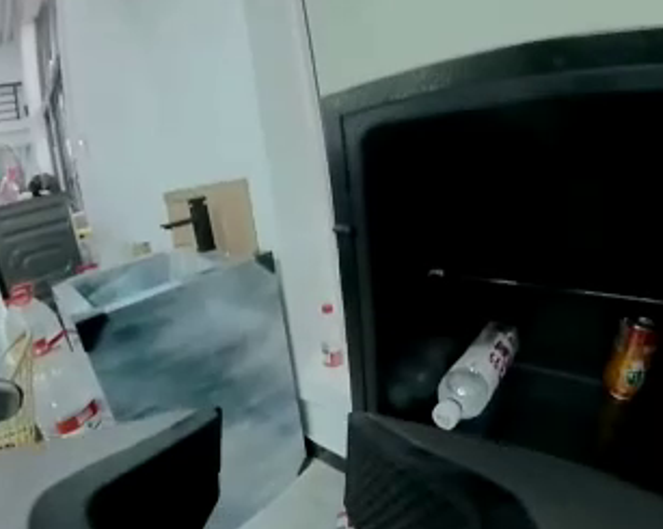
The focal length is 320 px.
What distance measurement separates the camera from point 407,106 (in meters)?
0.20

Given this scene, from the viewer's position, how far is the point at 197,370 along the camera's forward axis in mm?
759

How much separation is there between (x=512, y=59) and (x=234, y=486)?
3.754ft

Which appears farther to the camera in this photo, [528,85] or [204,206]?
[204,206]

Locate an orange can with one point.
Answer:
[629,359]

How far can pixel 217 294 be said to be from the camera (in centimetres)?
77.7

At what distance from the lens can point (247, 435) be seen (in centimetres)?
90.3

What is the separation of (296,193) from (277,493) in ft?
3.33

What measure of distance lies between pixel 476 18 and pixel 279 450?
1.30m

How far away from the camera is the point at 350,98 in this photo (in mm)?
227

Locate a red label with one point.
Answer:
(478, 376)

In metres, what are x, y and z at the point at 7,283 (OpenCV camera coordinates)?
(-1.799, 0.125, 1.329)

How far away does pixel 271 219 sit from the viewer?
85.7 cm

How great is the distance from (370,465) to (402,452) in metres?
0.01

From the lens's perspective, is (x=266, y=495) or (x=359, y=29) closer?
(x=359, y=29)

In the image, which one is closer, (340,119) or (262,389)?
(340,119)

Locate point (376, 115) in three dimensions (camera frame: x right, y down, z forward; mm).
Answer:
(33, -104, 219)

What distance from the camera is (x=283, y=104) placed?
81.9 cm

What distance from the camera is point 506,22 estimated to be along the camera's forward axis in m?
0.55
